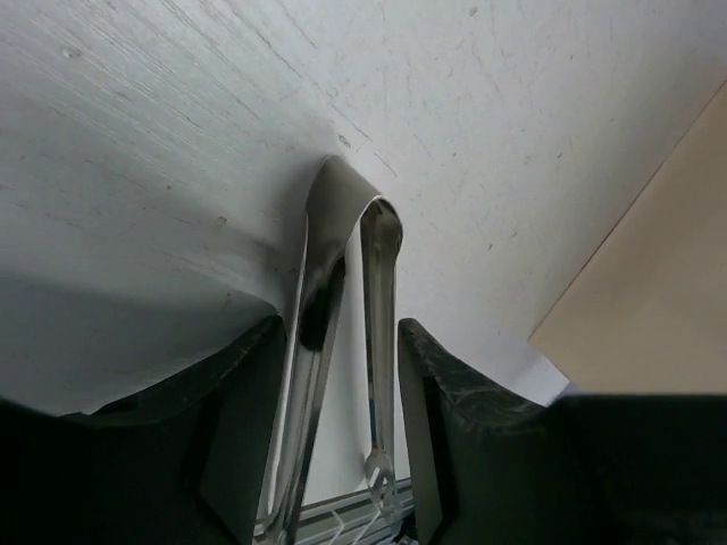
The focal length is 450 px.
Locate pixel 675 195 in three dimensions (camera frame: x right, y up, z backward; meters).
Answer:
(0.244, 0.062, -0.336)

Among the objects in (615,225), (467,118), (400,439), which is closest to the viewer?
(467,118)

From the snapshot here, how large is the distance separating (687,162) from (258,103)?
0.364m

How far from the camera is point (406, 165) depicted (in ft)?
0.488

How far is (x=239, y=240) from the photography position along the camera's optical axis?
0.121 m

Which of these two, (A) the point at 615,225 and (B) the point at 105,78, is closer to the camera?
(B) the point at 105,78

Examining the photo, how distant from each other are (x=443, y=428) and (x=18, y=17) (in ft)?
0.302

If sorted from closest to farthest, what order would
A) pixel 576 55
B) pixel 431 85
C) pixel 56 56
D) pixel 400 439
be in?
pixel 56 56 → pixel 431 85 → pixel 576 55 → pixel 400 439

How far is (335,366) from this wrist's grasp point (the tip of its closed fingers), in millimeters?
53

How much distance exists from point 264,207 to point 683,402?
0.104 m

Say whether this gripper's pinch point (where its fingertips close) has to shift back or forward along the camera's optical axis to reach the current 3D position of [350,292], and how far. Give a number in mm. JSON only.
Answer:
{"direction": "forward", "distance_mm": 22}

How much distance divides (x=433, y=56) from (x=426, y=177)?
0.141ft

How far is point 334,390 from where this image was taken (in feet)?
0.691

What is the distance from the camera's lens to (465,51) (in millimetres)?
135

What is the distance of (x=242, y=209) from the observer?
116 mm

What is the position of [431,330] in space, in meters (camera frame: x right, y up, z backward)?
(0.042, -0.030, -0.244)

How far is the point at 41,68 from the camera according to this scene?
2.89 inches

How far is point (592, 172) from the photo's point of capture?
263 mm

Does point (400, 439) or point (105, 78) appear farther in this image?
point (400, 439)

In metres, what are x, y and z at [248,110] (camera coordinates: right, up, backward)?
(-0.024, 0.038, -0.101)

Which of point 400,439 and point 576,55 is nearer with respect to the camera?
point 576,55

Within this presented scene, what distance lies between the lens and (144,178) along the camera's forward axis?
3.75 inches

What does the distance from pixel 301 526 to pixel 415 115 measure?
0.301 m

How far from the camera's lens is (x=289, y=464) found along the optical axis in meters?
0.196

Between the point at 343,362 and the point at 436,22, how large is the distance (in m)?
0.137

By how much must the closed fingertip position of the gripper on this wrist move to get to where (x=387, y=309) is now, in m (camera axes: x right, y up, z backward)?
(0.018, 0.005, -0.017)

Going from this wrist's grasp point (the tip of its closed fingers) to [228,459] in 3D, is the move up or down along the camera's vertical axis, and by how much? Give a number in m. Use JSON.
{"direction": "down", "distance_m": 0.021}
